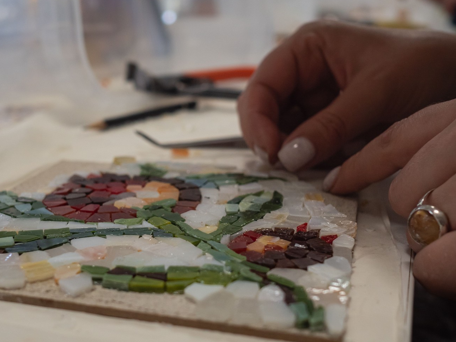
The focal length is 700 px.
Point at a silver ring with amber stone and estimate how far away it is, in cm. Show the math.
Position in the image: (427, 223)
Opposite edges: (427, 193), (427, 245)
Span in pixels = 245 - 193 = 52 px
Physical span ≈ 2.3 cm
Depth = focal length · physical span / span in pixels = 700 · 2.3 / 52 = 31.0 cm
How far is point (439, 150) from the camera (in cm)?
31.3
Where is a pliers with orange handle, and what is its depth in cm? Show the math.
Position in the image: (189, 81)
Opposite edges: (126, 77), (249, 77)
Span in pixels = 249 - 126 = 123 px
Physical span ≈ 11.4 cm
Depth = focal length · physical span / span in pixels = 700 · 11.4 / 123 = 64.9 cm
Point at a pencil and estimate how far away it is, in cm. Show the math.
Position in the image: (140, 116)
Opposite edges: (86, 127), (196, 102)
Span in pixels = √((196 - 86)² + (127 - 102)²) = 113 px
Physical span ≈ 9.1 cm
Depth = focal length · physical span / span in pixels = 700 · 9.1 / 113 = 56.4 cm
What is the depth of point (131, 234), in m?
0.331
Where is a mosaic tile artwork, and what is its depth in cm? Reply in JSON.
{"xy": [160, 244], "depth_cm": 32.1}
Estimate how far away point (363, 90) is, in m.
0.396
